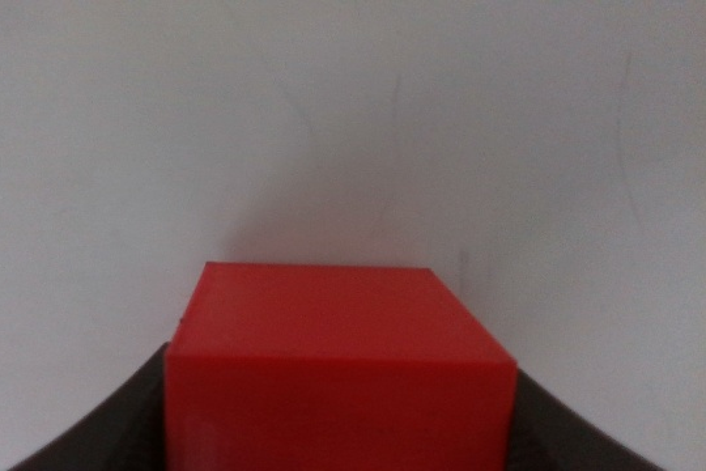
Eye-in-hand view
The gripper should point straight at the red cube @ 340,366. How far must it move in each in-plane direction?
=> Right: 2 mm and up: 24 mm
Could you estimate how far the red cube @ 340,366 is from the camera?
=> About 85 mm
